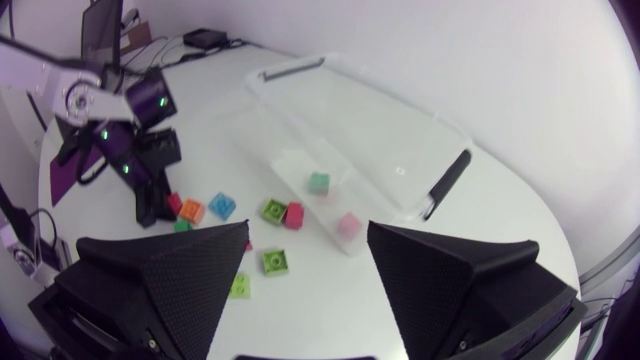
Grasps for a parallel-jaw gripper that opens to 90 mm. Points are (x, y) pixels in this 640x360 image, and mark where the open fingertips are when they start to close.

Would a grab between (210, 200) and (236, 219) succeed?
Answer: Yes

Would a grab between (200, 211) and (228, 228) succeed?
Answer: No

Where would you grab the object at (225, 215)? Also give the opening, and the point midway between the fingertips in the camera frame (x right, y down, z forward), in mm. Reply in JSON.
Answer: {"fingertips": [[214, 223], [237, 198]], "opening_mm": 58, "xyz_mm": [-136, 68, 346]}

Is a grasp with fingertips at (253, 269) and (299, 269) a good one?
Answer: Yes

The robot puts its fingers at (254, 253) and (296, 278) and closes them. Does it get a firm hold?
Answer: Yes

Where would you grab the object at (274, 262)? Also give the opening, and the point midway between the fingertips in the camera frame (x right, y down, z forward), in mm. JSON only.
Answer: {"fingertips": [[257, 267], [294, 261]], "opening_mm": 54, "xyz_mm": [-49, 136, 298]}

